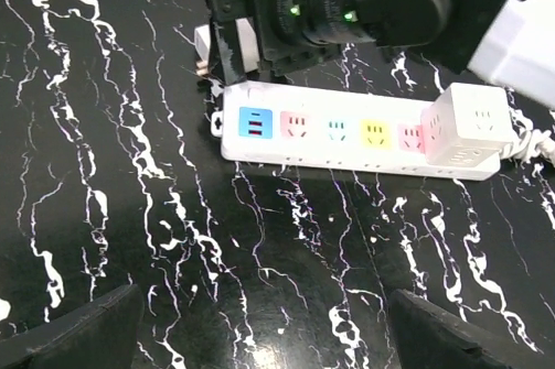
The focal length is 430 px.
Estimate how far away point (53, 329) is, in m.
0.101
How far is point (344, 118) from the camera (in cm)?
44.4
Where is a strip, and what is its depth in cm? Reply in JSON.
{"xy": [358, 143], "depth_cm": 43.9}
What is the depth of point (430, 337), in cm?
11.7
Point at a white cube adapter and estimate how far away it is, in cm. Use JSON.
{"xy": [475, 127], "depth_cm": 39.8}
